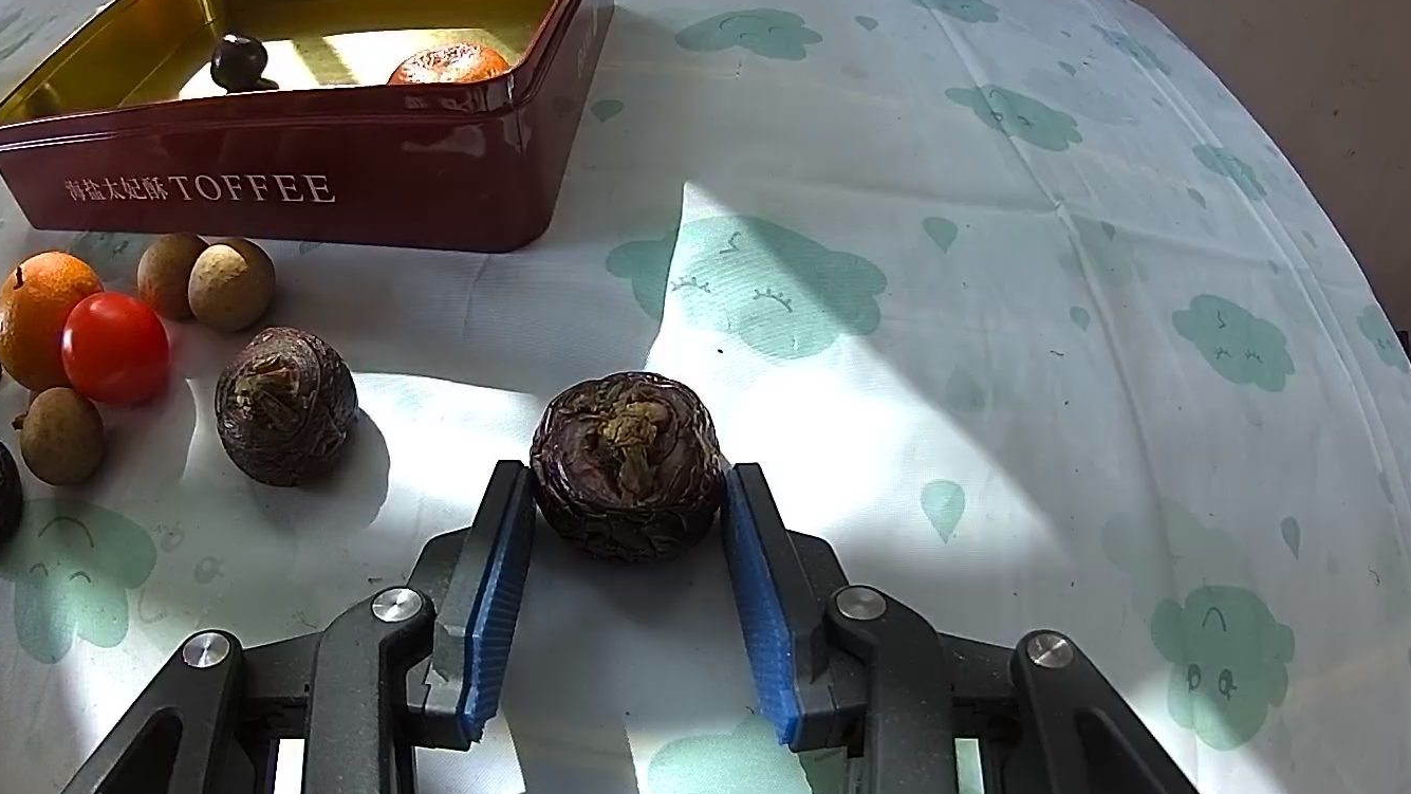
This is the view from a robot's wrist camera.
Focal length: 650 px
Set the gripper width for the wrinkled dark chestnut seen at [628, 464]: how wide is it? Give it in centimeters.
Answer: 3.3 centimeters.
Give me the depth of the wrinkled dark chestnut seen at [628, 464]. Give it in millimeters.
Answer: 106 millimeters.
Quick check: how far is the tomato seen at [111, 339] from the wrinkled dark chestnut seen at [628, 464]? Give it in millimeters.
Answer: 130 millimeters.
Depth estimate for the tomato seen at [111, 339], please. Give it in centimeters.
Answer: 12.3 centimeters.
